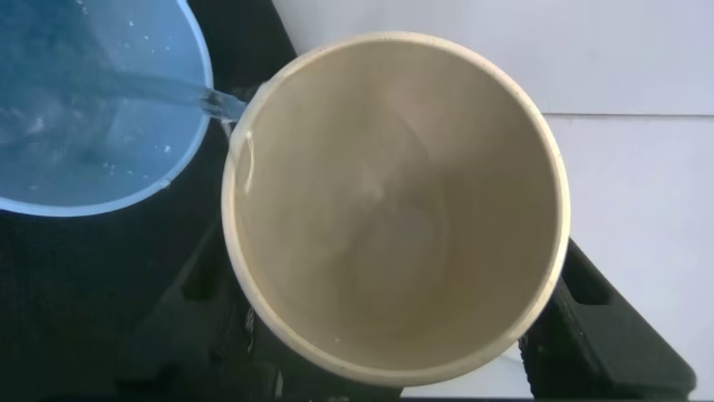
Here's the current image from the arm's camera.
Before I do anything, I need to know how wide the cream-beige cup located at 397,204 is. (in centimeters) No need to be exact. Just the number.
7
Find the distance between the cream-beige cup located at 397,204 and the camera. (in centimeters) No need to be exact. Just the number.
12
